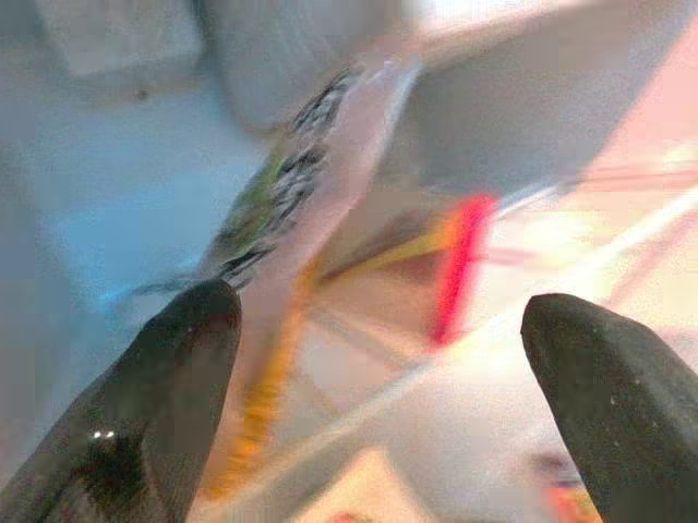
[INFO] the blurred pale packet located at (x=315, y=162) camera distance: 15.5 cm
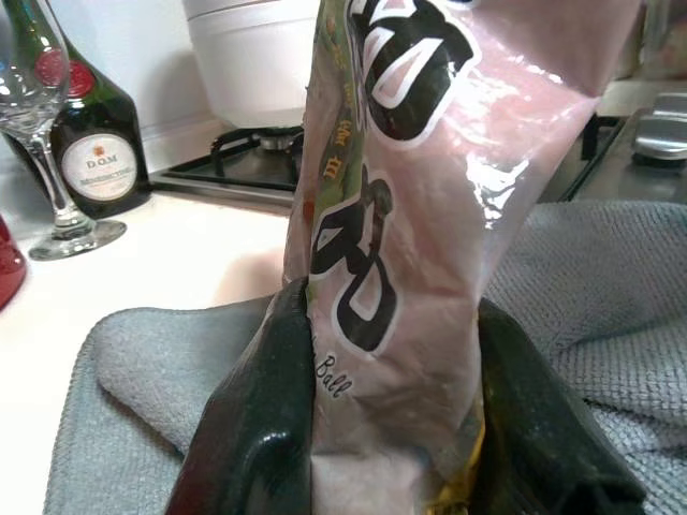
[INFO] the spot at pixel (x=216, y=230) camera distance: 31.4 cm
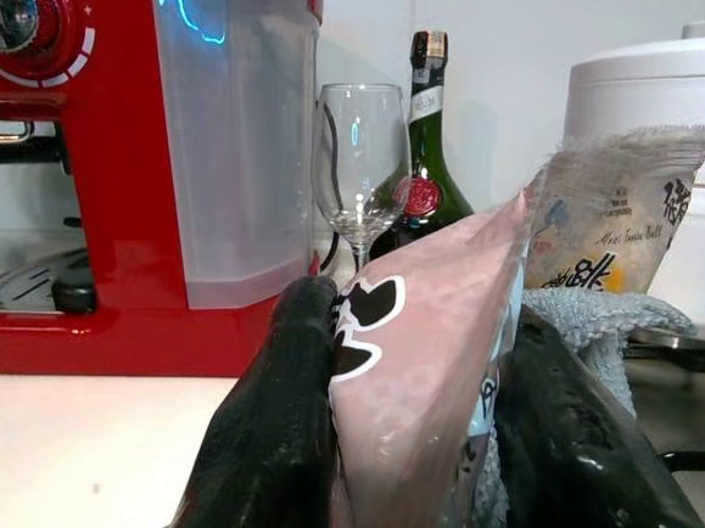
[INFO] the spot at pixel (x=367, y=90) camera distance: 35.5 cm
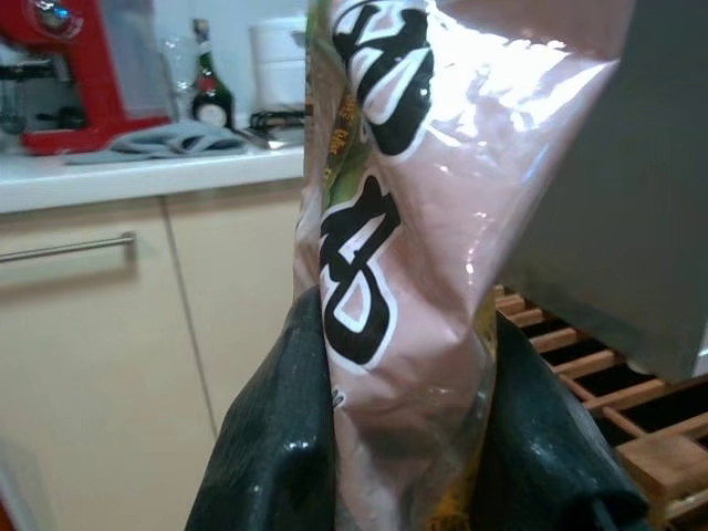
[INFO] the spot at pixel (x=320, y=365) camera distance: 6.5 cm
